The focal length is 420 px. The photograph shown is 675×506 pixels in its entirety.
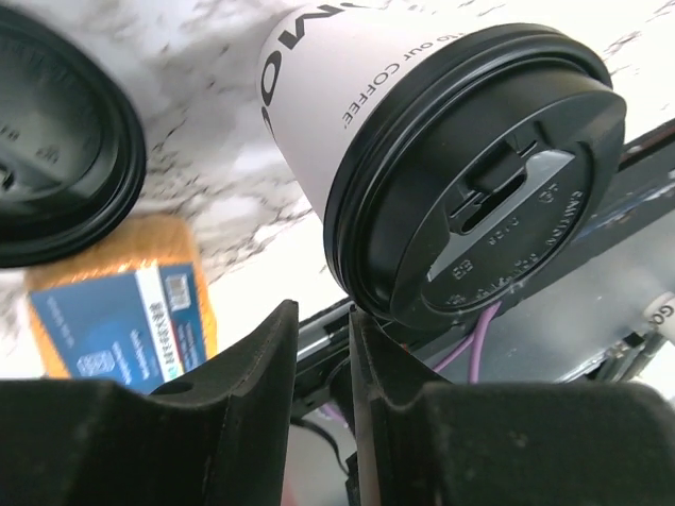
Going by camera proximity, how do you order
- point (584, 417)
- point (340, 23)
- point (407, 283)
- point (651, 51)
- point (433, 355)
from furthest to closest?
point (433, 355) > point (651, 51) > point (340, 23) > point (407, 283) > point (584, 417)

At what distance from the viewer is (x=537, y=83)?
3.36 inches

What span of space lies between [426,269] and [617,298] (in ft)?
2.09

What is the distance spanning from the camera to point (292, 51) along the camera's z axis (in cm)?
13.8

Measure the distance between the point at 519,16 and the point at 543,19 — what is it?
0.065 feet

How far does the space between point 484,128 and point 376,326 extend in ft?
0.19

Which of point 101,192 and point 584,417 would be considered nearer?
point 584,417

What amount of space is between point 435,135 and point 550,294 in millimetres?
454

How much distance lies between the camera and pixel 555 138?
3.45 inches

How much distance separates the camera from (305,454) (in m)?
0.44

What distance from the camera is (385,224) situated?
0.09 metres

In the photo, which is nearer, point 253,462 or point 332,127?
point 253,462

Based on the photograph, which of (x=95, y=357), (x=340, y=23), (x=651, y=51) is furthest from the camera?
(x=651, y=51)

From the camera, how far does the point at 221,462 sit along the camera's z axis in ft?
0.19

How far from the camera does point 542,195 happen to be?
0.10 m

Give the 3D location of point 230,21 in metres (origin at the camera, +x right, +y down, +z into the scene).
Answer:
(-0.041, -0.088, 0.160)

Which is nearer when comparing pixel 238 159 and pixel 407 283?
pixel 407 283

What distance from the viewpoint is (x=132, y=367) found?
20.2 centimetres

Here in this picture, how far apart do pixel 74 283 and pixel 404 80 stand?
147 mm

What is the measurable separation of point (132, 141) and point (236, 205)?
0.204 feet

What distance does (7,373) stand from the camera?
0.698 feet

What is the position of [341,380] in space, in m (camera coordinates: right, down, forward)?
(0.003, 0.101, 0.329)

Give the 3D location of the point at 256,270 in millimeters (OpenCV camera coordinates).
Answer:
(-48, 11, 248)
